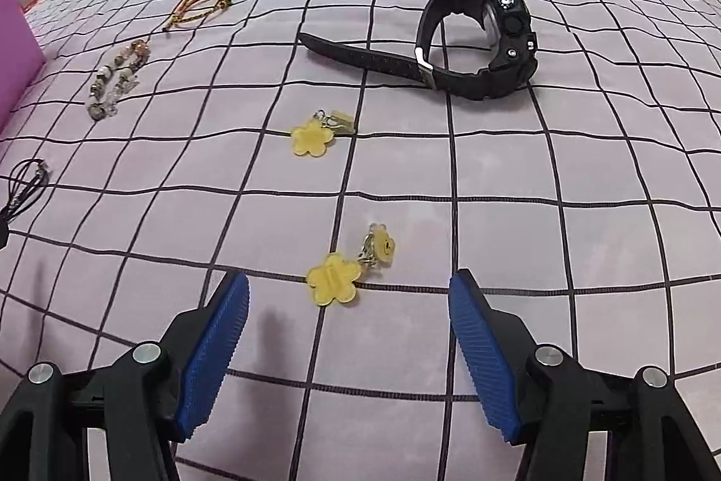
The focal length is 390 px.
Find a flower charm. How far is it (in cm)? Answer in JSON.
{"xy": [334, 277], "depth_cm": 14.0}
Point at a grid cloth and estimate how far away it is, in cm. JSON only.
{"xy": [650, 204], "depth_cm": 13.6}
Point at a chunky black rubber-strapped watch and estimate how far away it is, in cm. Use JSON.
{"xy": [494, 3], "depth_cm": 16.7}
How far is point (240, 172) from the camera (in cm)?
17.8
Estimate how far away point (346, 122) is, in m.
0.19
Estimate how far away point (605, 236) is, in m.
0.13
